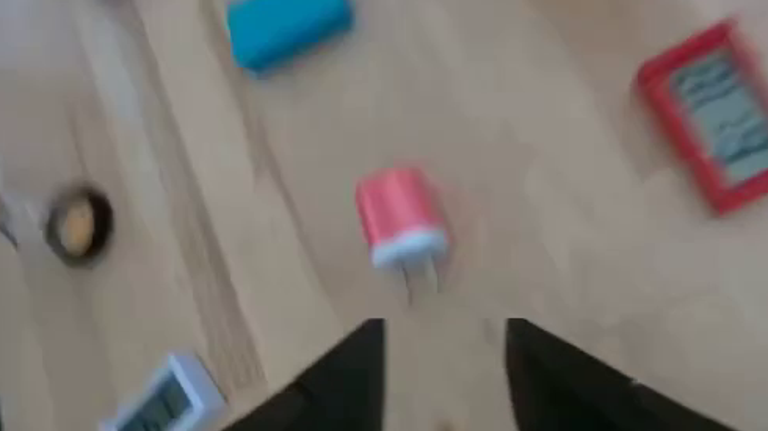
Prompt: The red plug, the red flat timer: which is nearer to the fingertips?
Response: The red plug

